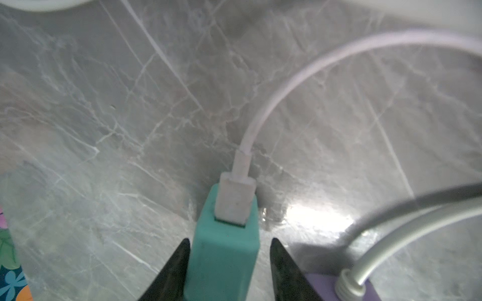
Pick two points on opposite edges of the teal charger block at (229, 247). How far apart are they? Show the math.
Actual span ~ 2.6 cm
Edges: (193, 240), (257, 254)
Apparent span = sqrt((257 - 193)**2 + (254 - 240)**2) = 66 px
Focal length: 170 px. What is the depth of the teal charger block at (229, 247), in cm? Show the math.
Depth = focal length * actual span / apparent span = 170 * 2.6 / 66 = 6.7 cm
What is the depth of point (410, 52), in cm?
7.0
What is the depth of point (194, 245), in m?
0.068
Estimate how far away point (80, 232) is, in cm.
12.8
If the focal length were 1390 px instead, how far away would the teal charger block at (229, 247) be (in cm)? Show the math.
Depth = focal length * actual span / apparent span = 1390 * 2.6 / 66 = 54.8 cm
